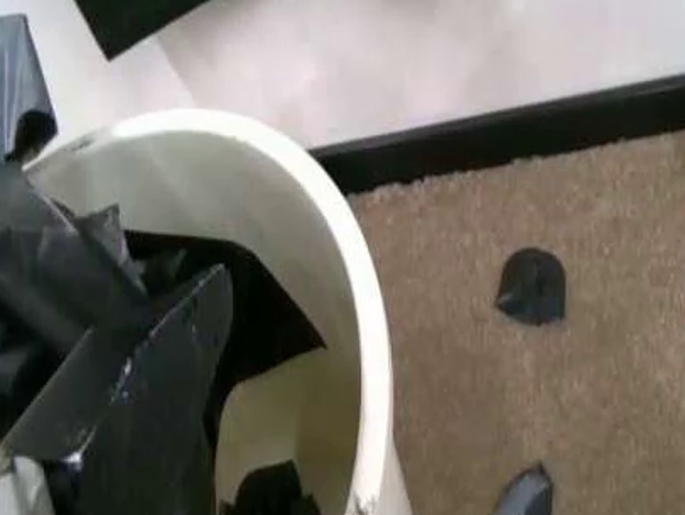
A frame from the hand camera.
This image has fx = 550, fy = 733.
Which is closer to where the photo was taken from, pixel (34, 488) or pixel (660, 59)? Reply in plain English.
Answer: I'd say pixel (34, 488).
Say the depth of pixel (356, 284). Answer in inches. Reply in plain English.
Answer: It's roughly 8.5 inches from the lens.
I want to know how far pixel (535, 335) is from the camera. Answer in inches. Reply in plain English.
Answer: The camera is 18.9 inches from pixel (535, 335).
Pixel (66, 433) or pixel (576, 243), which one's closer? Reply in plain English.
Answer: The nearer one is pixel (66, 433).
